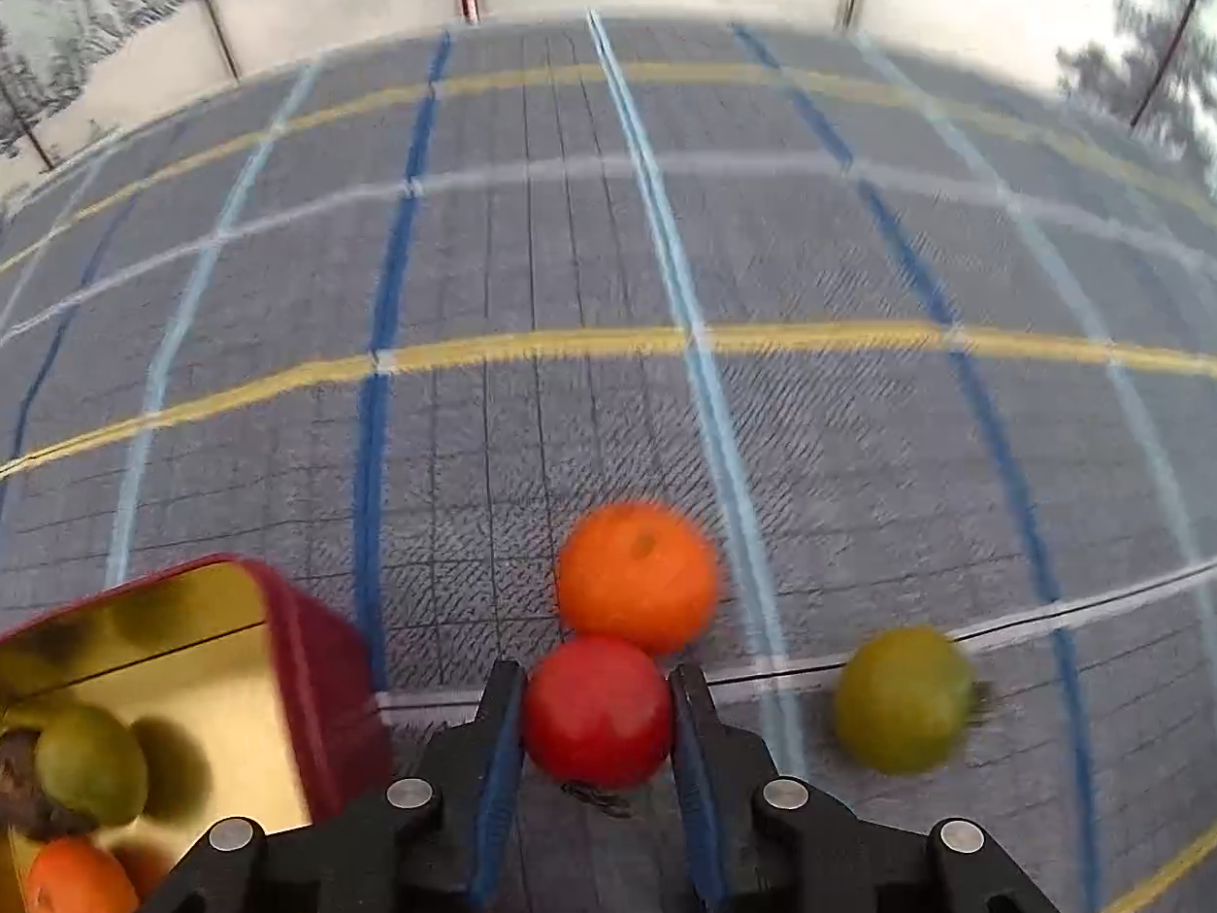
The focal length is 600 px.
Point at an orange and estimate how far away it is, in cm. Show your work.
Location: (638, 576)
Opposite edges: (559, 554), (718, 596)
Apparent span = sqrt((718 - 559)**2 + (596 - 554)**2) = 164 px
Real span ~ 3.7 cm
Depth = focal length * real span / apparent span = 600 * 3.7 / 164 = 13.5 cm
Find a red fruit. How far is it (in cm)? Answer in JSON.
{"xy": [596, 715], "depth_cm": 10.4}
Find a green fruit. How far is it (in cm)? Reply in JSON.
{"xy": [904, 700], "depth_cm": 11.4}
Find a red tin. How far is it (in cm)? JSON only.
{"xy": [318, 673], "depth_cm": 11.2}
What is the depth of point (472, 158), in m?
0.23
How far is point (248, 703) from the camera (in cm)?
14.0
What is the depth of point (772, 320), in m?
0.19
